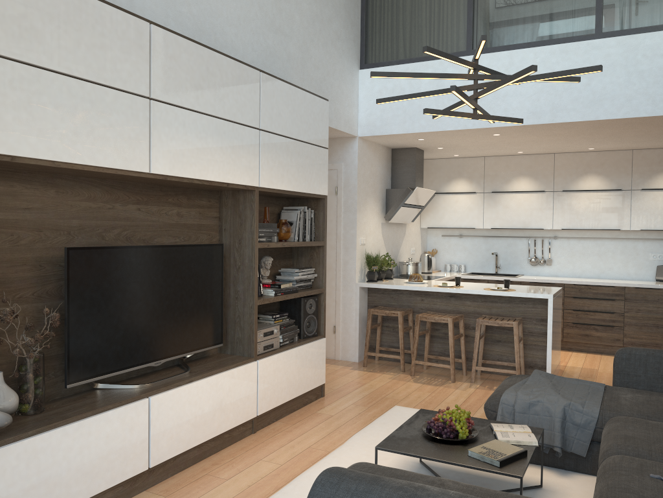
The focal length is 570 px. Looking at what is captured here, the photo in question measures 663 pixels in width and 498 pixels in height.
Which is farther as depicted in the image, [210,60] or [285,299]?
[285,299]

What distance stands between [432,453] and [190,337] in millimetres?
1675

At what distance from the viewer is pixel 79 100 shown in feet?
8.60

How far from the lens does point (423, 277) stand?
6.84 m

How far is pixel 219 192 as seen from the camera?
404 cm

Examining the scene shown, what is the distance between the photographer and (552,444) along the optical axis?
329 cm

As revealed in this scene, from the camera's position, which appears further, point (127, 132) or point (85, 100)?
point (127, 132)

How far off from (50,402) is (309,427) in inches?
71.4

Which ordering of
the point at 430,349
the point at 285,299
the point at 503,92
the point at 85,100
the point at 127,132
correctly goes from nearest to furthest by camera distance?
the point at 85,100 < the point at 127,132 < the point at 285,299 < the point at 503,92 < the point at 430,349

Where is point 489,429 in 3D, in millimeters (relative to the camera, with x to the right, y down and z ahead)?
(851, 974, 3100)

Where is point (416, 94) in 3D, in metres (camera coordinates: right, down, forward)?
(0.47, -0.84, 3.14)

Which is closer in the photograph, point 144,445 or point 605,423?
point 144,445

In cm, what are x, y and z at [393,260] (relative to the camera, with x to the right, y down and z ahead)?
(77, 15, 710)

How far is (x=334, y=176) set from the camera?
622 cm

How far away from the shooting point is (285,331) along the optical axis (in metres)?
4.36

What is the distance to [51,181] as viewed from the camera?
2.87 metres

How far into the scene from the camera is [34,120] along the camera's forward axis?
7.96 ft

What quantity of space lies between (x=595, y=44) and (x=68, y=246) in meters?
4.56

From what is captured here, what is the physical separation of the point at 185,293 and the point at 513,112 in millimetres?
3509

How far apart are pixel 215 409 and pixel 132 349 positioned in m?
0.68

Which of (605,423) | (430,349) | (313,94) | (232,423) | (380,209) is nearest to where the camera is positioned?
(605,423)

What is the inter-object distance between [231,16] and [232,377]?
99.9 inches

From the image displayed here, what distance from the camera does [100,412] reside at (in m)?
2.79
